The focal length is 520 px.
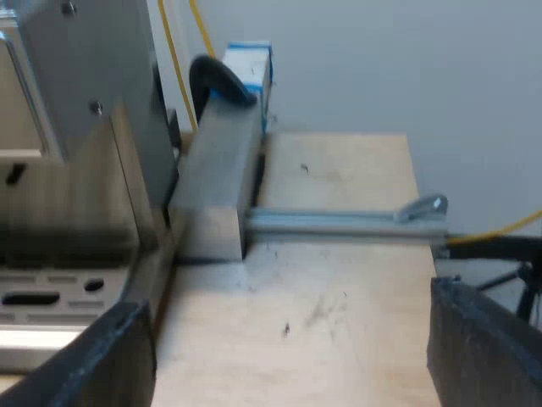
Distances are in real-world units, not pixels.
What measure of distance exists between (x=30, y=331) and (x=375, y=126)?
3.551ft

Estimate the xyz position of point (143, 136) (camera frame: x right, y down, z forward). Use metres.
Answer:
(-0.133, -0.076, 0.514)

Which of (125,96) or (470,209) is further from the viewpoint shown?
(470,209)

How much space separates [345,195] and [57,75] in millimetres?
433

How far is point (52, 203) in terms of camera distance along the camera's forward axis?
20.94 inches

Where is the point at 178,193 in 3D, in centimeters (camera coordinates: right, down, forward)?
(-11.4, -2.1, 58.6)

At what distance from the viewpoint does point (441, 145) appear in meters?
1.381

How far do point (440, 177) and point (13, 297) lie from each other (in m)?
1.186

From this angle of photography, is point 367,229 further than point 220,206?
Yes

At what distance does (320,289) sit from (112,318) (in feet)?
1.598

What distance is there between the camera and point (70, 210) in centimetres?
53.6

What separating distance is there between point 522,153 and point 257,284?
104.4 cm

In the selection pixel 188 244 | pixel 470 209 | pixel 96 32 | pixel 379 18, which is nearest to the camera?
pixel 96 32

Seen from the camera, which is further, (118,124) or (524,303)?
(524,303)

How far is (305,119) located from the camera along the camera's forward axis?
1.398 meters

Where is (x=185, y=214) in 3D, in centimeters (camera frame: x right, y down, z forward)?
(-10.2, 0.3, 56.9)

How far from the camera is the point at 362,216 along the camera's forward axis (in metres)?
0.626

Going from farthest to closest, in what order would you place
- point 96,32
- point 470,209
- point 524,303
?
point 470,209 → point 524,303 → point 96,32

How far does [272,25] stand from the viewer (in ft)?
4.148

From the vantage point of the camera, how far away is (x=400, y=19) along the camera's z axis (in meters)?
1.211

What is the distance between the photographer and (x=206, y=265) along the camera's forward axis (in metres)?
0.607

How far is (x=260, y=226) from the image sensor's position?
621 mm

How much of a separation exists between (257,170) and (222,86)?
0.134 meters
